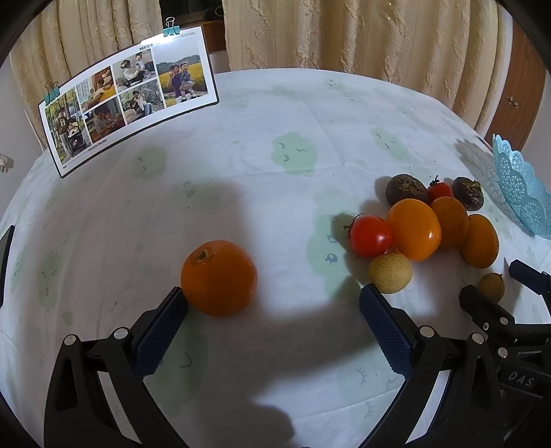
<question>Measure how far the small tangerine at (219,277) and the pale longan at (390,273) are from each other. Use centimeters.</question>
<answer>approximately 8.5 centimeters</answer>
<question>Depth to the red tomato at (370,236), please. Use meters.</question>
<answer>approximately 0.112 meters</answer>
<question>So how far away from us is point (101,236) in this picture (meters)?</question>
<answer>approximately 0.139 meters</answer>
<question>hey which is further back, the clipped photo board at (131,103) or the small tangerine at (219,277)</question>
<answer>the clipped photo board</answer>
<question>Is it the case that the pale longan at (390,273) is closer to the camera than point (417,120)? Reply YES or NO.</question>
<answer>YES</answer>
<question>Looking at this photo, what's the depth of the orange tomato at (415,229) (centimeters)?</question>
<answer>approximately 10.5 centimeters</answer>
